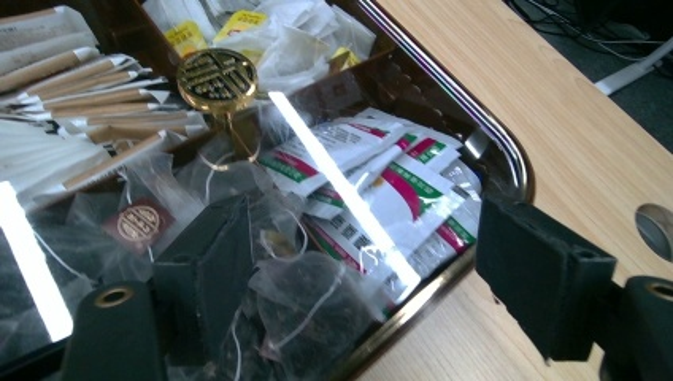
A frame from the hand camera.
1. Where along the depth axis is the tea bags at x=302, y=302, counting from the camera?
I'd say 5.5 inches.
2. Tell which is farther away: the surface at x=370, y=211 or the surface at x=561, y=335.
The surface at x=370, y=211 is further.
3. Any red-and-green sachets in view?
Yes.
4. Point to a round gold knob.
x=216, y=75
